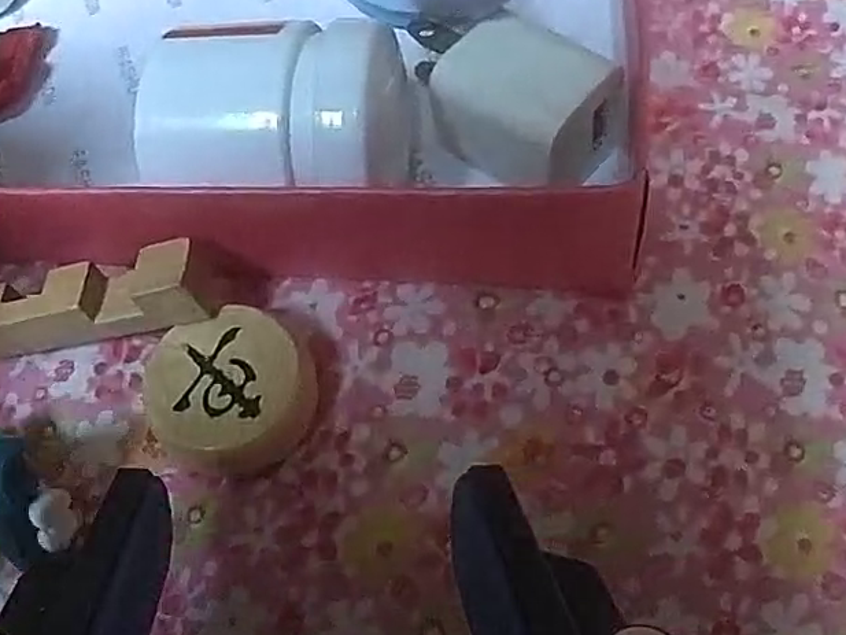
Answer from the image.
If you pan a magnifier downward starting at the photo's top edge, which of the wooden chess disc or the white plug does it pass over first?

The white plug

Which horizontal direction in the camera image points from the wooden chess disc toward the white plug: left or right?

Right

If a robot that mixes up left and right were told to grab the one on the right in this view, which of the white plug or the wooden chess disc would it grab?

The wooden chess disc

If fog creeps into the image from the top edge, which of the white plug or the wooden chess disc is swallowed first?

The white plug

